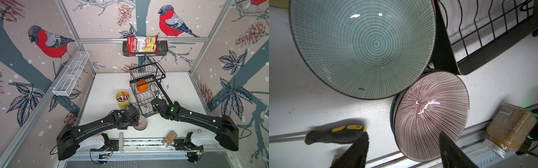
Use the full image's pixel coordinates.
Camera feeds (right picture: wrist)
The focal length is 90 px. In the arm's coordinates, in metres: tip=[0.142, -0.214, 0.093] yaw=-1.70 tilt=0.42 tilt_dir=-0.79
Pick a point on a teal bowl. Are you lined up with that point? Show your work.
Teal bowl: pixel (361, 45)
Where the gripper would land: (398, 126)
Error right in the picture ~ -0.038 m
Error up in the picture ~ 0.090 m
Picture right, in the arm's axes = (cos(yaw), sin(yaw)) = (cos(-1.70), sin(-1.70)) = (-0.129, -0.992)
Picture up, in the arm's axes = (-sin(yaw), cos(yaw)) = (0.992, -0.129)
Move = error right * picture right + error up * picture up = -0.038 * (-0.129, -0.992) + 0.090 * (0.992, -0.129) = (0.094, 0.026) m
New position = tip + move = (0.142, -0.214) + (0.094, 0.026) = (0.236, -0.188) m
Length of the move = sqrt(0.094**2 + 0.026**2) = 0.098 m
Lined up (within 0.02 m)? 0.098 >= 0.02, so no
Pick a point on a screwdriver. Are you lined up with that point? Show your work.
Screwdriver: pixel (334, 135)
Where the gripper would land: (398, 126)
Error right in the picture ~ -0.086 m
Error up in the picture ~ -0.030 m
Picture right, in the arm's axes = (cos(yaw), sin(yaw)) = (cos(-1.70), sin(-1.70)) = (-0.129, -0.992)
Picture up, in the arm's axes = (-sin(yaw), cos(yaw)) = (0.992, -0.129)
Move = error right * picture right + error up * picture up = -0.086 * (-0.129, -0.992) + (-0.030) * (0.992, -0.129) = (-0.019, 0.089) m
New position = tip + move = (0.142, -0.214) + (-0.019, 0.089) = (0.123, -0.125) m
Length of the move = sqrt((-0.019)**2 + 0.089**2) = 0.091 m
Lined up (within 0.02 m)? 0.091 >= 0.02, so no
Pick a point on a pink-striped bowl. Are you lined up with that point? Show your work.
Pink-striped bowl: pixel (430, 113)
Where the gripper would land: (398, 126)
Error right in the picture ~ 0.068 m
Error up in the picture ~ -0.010 m (as if seen from straight overhead; perspective puts the point's pixel above the landing spot)
Picture right, in the arm's axes = (cos(yaw), sin(yaw)) = (cos(-1.70), sin(-1.70)) = (-0.129, -0.992)
Picture up, in the arm's axes = (-sin(yaw), cos(yaw)) = (0.992, -0.129)
Move = error right * picture right + error up * picture up = 0.068 * (-0.129, -0.992) + (-0.010) * (0.992, -0.129) = (-0.019, -0.066) m
New position = tip + move = (0.142, -0.214) + (-0.019, -0.066) = (0.123, -0.280) m
Length of the move = sqrt((-0.019)**2 + (-0.066)**2) = 0.069 m
Lined up (within 0.02 m)? 0.069 >= 0.02, so no
